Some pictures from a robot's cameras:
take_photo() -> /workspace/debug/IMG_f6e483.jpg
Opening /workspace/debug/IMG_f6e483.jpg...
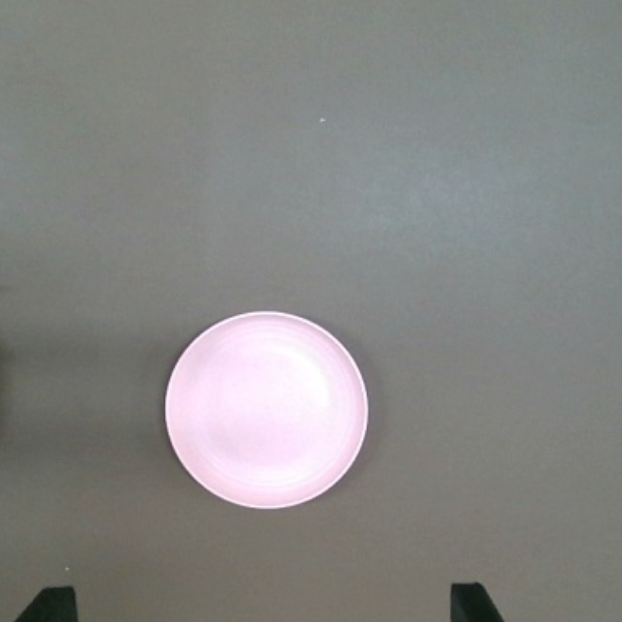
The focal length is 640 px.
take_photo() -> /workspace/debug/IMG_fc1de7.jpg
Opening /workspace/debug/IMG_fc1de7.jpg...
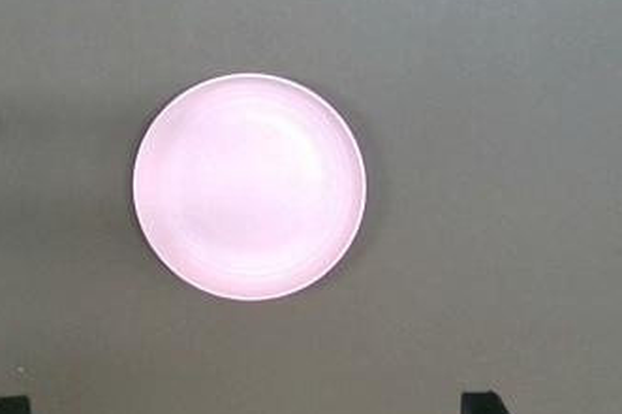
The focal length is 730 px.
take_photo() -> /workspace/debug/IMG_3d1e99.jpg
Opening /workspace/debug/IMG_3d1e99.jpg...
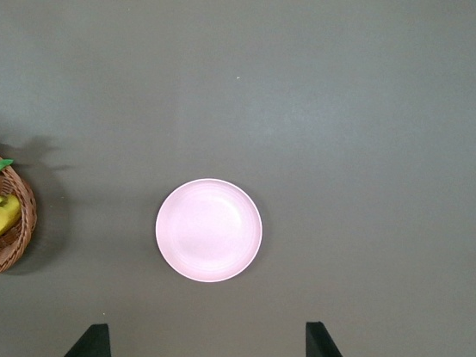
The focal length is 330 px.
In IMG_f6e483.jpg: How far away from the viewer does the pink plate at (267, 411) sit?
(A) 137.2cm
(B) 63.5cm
B

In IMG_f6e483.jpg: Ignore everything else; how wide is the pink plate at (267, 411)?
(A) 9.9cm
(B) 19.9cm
B

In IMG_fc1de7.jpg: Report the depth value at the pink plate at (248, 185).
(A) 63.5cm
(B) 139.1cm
A

